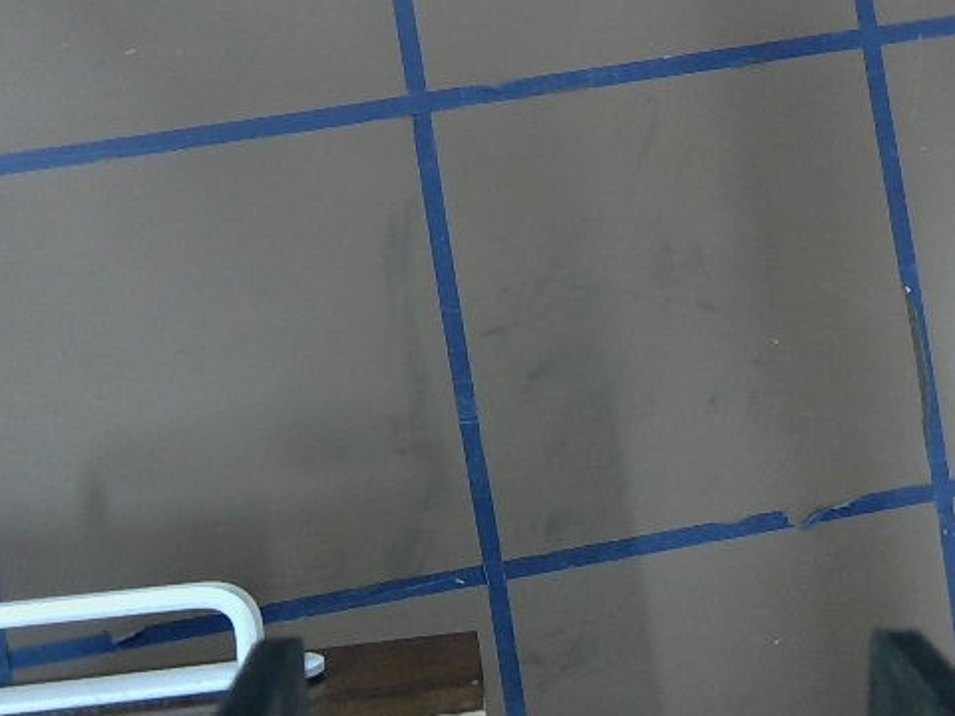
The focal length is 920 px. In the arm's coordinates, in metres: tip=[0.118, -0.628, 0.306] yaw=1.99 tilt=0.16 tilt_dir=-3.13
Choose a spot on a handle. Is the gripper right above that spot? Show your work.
Handle: at (102, 691)
Spot straight below the gripper: (500, 462)
Offset right in the image ≈ -0.141 m
Offset up in the image ≈ -0.056 m
Image right, in the arm's axes = (cos(yaw), sin(yaw)) = (cos(1.99), sin(1.99)) = (-0.407, 0.913)
Image up, in the arm's axes = (-sin(yaw), cos(yaw)) = (-0.913, -0.407)
Move = offset right × image right + offset up × image up = -0.141 × (-0.407, 0.913) + (-0.056) × (-0.913, -0.407) = (0.109, -0.106) m
Goal = tip + move = (0.118, -0.628) + (0.109, -0.106) = (0.227, -0.734) m
Distance to move = √(0.109² + (-0.106)²) = 0.152 m
Lined up (within 0.02 m)? 0.152 ≥ 0.02, so no
